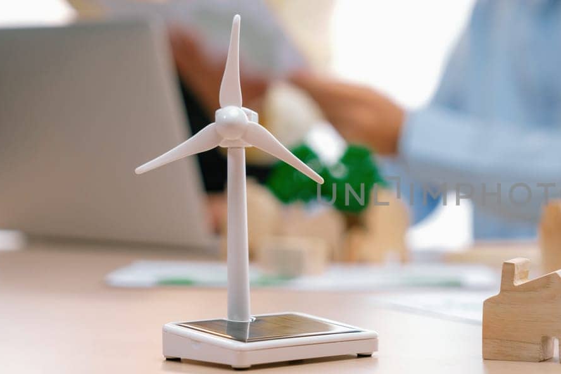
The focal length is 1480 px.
> Less than 2 metres between the lens and the wooden block located at x=536, y=316? Answer in JSON.
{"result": true}
> Say which is nearer to the lens: the turbine tower pole located at x=237, y=239 or the surface at x=258, y=218. Answer in JSON.
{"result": "turbine tower pole located at x=237, y=239"}
> Distance, the wooden block located at x=536, y=316 to the surface at x=88, y=142 in meters? Answer in JSON.
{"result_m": 0.7}
> Distance of the surface at x=88, y=142 from the lens in meters? Answer in JSON.
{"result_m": 1.3}
> Where along the depth axis is the surface at x=127, y=121, counting from the camera in meters? Answer in JSON.
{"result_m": 1.3}
> does the surface at x=147, y=107 sit further than 2.4 metres away from the lens
Answer in JSON.
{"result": false}
